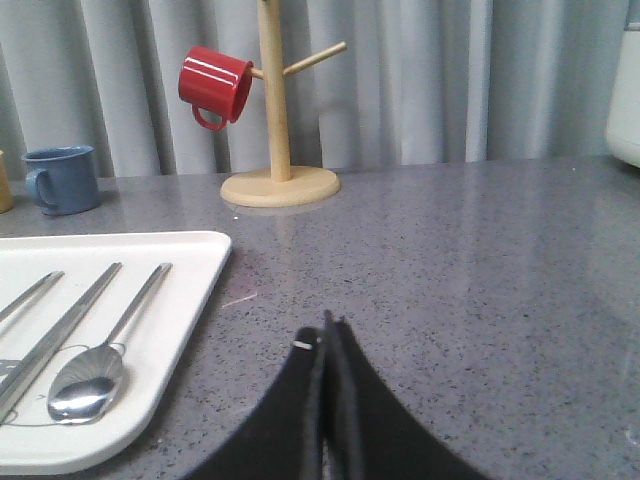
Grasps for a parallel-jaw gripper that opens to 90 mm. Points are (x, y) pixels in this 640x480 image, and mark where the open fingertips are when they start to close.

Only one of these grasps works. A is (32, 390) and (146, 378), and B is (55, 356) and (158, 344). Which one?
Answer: A

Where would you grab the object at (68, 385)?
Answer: [[41, 384], [142, 382]]

